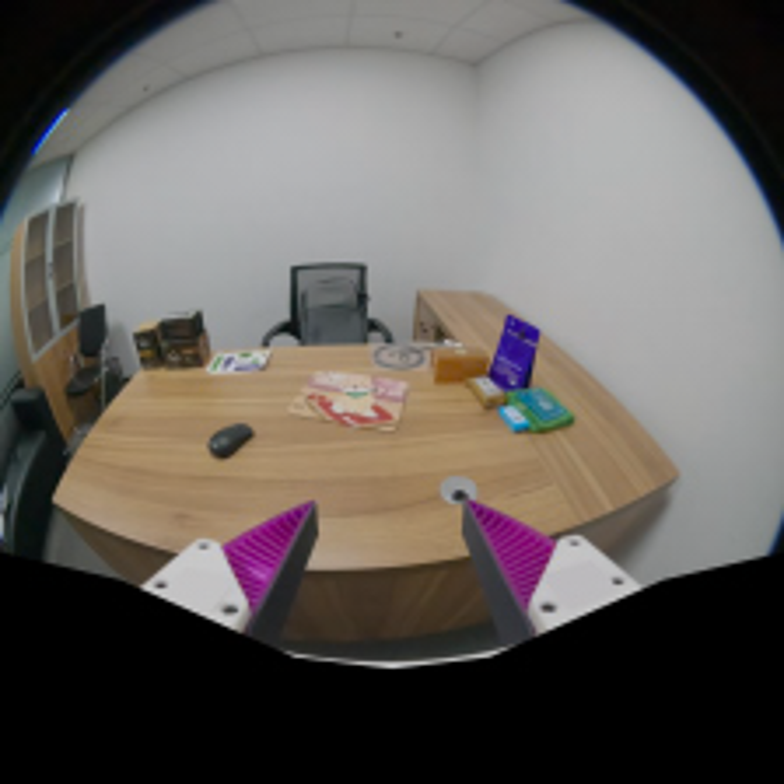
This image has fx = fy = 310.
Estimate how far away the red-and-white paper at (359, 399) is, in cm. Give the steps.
Actual span ≈ 24.3 cm
Edge pixels: (304, 392), (401, 406)
Span in the image = √((401 − 304)² + (406 − 392)²) = 98 px
Distance = focal length × actual span ÷ span in the image = 310 × 24.3 ÷ 98 = 76.9 cm
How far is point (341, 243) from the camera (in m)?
1.806
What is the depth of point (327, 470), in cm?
54.3
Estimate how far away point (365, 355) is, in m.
0.940
